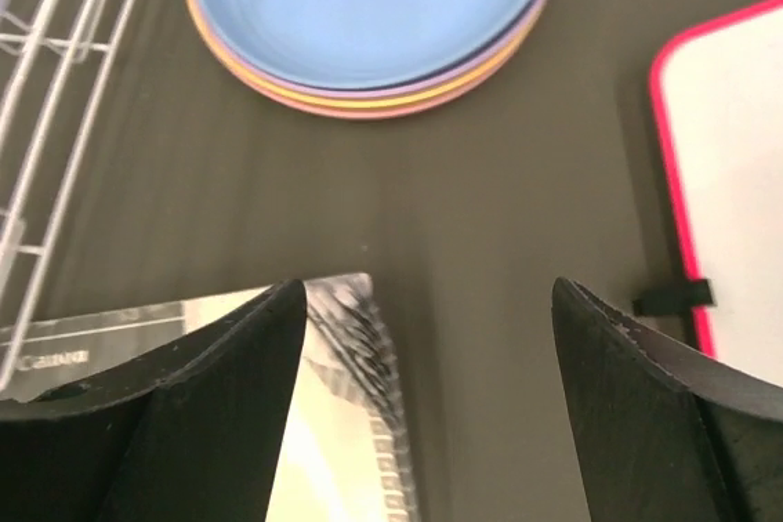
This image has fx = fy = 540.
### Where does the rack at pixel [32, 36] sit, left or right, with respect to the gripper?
left

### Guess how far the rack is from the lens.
27.4cm

